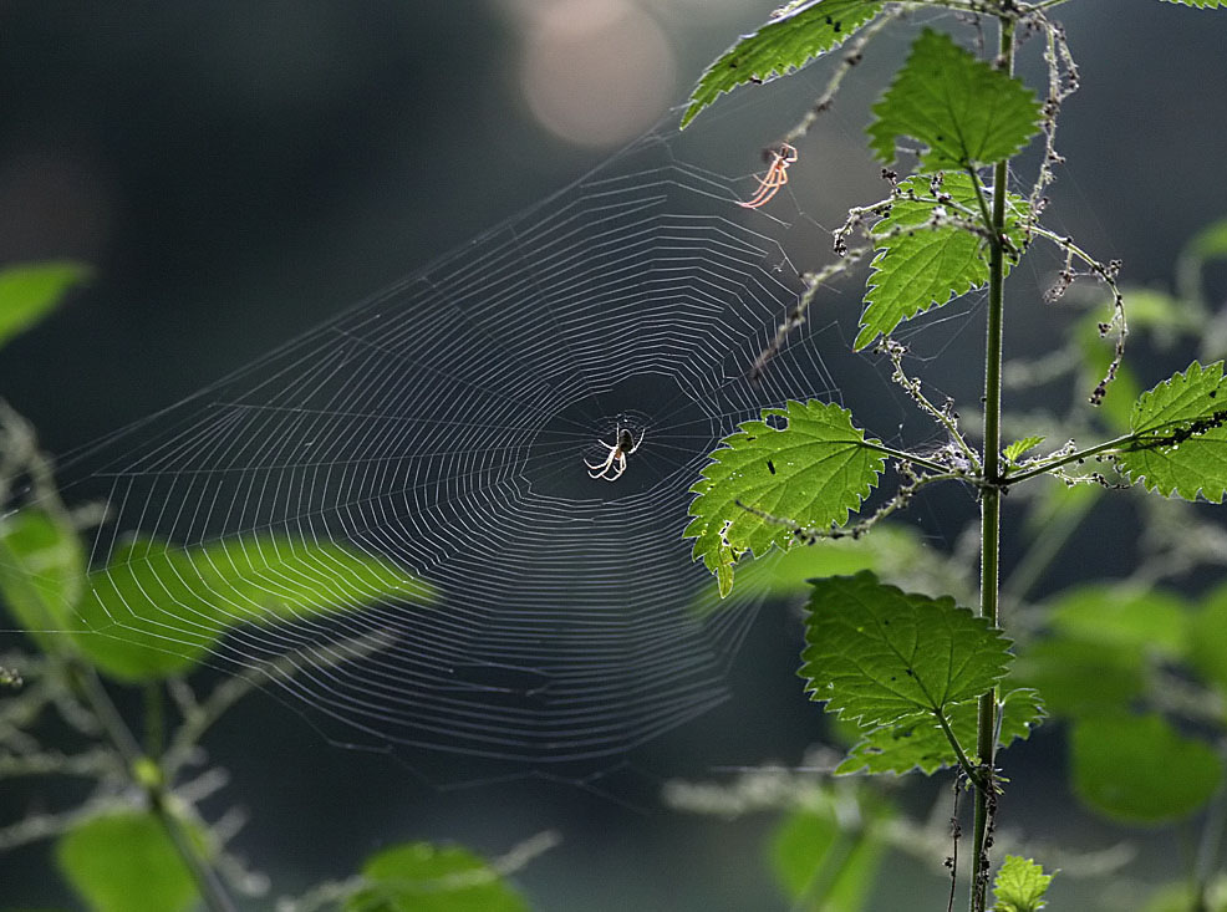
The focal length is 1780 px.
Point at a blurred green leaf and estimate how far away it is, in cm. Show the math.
Pixel: (220, 597)
Edges: (76, 625), (429, 587)
Size in pixels = sqrt((429 - 76)^2 + (625 - 587)^2) = 355 px
Real size: about 8.9 cm
Depth = focal length * real size / size in pixels = 1780 * 8.9 / 355 = 44.6 cm
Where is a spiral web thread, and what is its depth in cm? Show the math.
Pixel: (495, 475)
Edges: (209, 662), (794, 270)
Size in pixels = sqrt((794 - 209)^2 + (662 - 270)^2) = 704 px
Real size: about 24.4 cm
Depth = focal length * real size / size in pixels = 1780 * 24.4 / 704 = 61.7 cm
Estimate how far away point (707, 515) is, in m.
0.318
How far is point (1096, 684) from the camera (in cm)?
49.9
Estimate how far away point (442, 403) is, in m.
0.634
